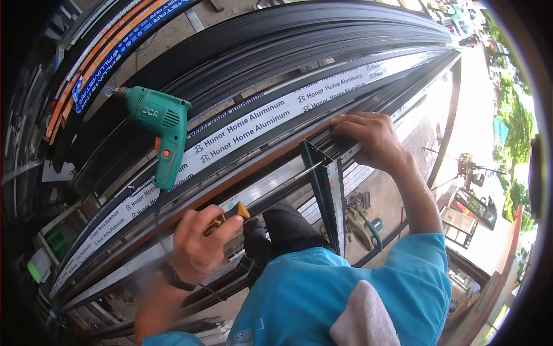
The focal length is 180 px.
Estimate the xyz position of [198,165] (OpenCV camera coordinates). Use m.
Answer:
(-0.151, -0.026, 0.340)

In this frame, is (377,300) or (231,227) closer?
(377,300)

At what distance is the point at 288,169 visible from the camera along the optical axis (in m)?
0.371

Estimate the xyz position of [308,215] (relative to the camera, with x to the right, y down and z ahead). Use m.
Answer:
(0.279, 0.293, 1.334)

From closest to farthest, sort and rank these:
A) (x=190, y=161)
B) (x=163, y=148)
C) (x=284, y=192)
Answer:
(x=163, y=148) → (x=190, y=161) → (x=284, y=192)

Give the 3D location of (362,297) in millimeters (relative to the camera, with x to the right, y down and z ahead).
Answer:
(107, 142, 154)

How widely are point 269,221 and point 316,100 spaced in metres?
0.604

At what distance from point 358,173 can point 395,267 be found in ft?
4.431

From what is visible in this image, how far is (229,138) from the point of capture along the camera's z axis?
0.341m

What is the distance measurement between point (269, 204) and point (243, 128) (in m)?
0.172

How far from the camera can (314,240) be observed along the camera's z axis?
0.558m

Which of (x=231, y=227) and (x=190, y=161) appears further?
(x=190, y=161)

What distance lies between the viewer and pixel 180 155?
307mm

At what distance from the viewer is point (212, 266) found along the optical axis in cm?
24.3

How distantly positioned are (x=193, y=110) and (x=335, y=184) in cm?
32.3

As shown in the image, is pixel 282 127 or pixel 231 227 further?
pixel 282 127

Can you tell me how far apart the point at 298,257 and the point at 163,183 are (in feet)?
1.419

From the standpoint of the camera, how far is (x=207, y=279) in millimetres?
555

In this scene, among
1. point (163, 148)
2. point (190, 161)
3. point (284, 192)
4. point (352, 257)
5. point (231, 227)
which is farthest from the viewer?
point (352, 257)

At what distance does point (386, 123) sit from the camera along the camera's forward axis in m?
0.223

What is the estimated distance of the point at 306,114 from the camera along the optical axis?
1.201ft

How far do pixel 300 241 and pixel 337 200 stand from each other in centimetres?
30.5

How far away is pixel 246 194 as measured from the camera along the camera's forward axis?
0.364 m
